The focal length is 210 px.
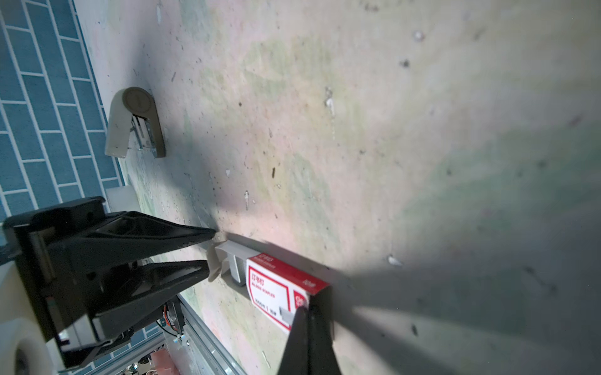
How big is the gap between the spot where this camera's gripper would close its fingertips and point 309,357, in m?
0.028

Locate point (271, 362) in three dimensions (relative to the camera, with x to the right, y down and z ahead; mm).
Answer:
(-26, 119, 161)

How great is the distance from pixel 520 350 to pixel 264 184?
10.7 centimetres

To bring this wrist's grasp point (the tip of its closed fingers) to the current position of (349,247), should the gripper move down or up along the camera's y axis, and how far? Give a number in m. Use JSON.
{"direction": "up", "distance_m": 0.031}

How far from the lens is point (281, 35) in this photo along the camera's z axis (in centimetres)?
8.5

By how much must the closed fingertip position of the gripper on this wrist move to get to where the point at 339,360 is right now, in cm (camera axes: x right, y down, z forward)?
(1.7, 2.4, 0.8)

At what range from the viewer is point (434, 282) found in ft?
0.210

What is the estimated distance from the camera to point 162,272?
0.174 meters

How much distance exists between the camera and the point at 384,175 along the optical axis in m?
0.068

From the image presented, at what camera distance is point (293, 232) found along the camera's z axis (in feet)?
0.351

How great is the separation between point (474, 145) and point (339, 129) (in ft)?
0.129

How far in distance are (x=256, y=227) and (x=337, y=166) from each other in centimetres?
7.3

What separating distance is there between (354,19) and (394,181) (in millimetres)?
48

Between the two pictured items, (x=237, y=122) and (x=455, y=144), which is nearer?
(x=455, y=144)

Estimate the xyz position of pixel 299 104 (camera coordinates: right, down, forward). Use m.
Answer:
(-0.003, -0.035, 0.086)

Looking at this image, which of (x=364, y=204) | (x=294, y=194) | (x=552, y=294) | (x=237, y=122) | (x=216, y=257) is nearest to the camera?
(x=552, y=294)

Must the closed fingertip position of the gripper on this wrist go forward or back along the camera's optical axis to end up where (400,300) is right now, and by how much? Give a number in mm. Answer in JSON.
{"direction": "back", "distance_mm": 21}

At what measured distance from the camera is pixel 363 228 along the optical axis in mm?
78

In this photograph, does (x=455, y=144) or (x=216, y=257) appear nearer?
(x=455, y=144)

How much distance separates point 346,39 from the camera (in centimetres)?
6.7

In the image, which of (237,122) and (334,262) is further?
(237,122)

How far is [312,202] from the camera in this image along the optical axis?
93 mm

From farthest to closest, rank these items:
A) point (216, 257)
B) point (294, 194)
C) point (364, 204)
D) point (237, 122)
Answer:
point (216, 257) → point (237, 122) → point (294, 194) → point (364, 204)

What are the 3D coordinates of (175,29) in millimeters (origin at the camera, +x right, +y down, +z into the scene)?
(-94, -112, 152)

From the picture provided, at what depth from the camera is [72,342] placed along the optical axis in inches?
4.72

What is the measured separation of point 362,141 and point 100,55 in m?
0.576

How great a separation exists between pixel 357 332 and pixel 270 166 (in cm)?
8.1
